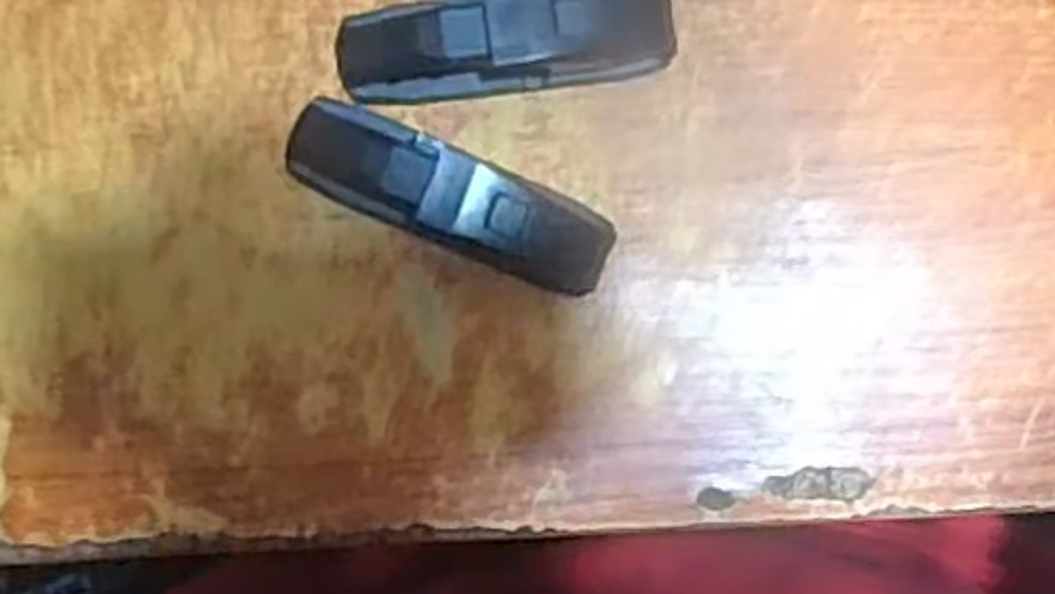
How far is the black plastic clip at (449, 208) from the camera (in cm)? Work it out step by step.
Edge pixels: (290, 130), (606, 262)
Actual size ≈ 7.7 cm
Apparent size = √((606 - 290)² + (262 - 130)²) = 342 px
Focal length ≈ 1270 px
Depth = focal length × actual size / apparent size = 1270 × 7.7 / 342 = 28.6 cm
